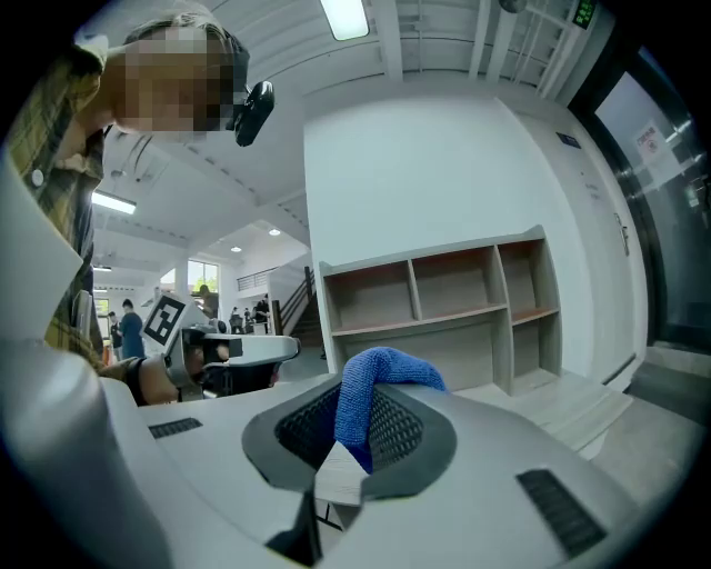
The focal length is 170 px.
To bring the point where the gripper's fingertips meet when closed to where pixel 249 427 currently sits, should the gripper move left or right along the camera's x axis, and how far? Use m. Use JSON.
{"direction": "left", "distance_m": 0.032}

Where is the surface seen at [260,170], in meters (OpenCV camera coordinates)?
(-1.129, -1.389, 1.598)

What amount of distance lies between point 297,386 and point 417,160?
3.172ft

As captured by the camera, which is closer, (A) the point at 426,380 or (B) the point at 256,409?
(B) the point at 256,409

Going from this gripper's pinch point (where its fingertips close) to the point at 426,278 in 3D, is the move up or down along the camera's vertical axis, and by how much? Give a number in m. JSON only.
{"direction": "up", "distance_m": 0.089}

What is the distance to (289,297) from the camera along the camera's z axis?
398.3 centimetres

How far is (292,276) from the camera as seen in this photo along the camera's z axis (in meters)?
4.134

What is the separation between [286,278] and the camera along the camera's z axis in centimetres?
396.1

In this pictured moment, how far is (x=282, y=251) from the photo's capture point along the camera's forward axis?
404.7 centimetres

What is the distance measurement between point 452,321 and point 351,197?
705 millimetres

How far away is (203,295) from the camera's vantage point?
2590 mm

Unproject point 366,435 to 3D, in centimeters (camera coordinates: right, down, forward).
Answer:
(0.6, 8.8, 8.1)

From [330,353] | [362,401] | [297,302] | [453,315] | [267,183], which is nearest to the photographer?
[362,401]

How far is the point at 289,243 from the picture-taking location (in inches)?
159.37

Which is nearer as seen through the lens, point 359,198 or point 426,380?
point 426,380

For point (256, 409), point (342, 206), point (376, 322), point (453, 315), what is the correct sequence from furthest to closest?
point (342, 206), point (376, 322), point (453, 315), point (256, 409)

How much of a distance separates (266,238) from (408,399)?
4908mm

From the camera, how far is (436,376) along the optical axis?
0.093 meters

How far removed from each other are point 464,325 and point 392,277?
1.147 ft

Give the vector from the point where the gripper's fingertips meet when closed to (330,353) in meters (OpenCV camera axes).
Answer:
(-0.083, 0.188, 0.471)

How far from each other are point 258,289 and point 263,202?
2.636 m

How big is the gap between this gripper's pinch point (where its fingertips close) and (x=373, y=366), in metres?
0.025

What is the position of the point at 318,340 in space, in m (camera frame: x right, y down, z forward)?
(-0.801, 1.150, 3.471)

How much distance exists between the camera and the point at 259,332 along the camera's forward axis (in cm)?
361.7

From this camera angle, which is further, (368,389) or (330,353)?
(330,353)

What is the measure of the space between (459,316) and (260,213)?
104.17 inches

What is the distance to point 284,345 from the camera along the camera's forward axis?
164 millimetres
